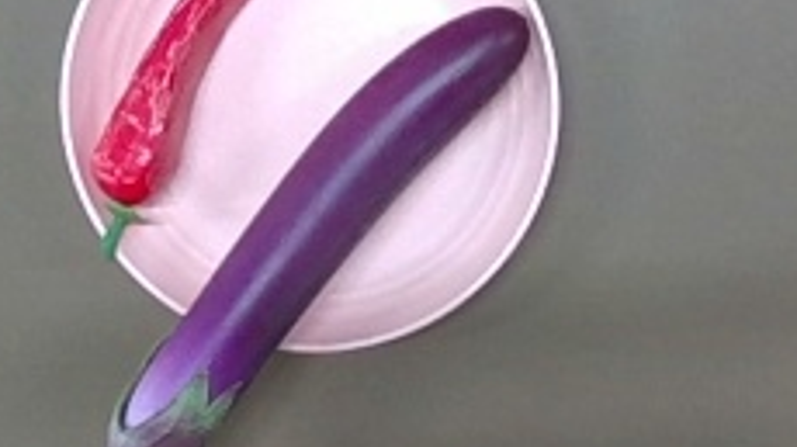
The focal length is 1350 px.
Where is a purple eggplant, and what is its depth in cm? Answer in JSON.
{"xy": [421, 98], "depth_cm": 51.0}
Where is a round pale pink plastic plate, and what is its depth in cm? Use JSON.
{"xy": [337, 12], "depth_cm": 54.4}
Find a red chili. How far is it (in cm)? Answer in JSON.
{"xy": [136, 150], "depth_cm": 52.3}
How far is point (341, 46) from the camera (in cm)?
54.6
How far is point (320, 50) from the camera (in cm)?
54.6
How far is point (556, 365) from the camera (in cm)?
56.9
